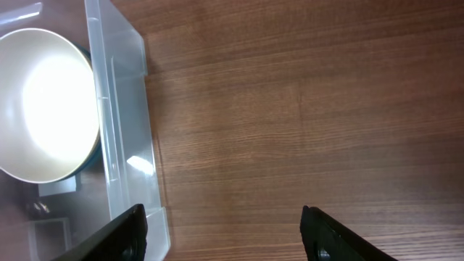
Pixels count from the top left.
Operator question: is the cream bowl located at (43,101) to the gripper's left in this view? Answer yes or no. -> yes
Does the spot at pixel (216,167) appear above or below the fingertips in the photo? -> above
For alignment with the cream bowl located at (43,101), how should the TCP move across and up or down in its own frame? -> 28.3 centimetres to the left, 3.6 centimetres down
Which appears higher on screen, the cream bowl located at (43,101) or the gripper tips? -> the cream bowl located at (43,101)
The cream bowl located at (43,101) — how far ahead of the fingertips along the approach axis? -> about 26.3 centimetres
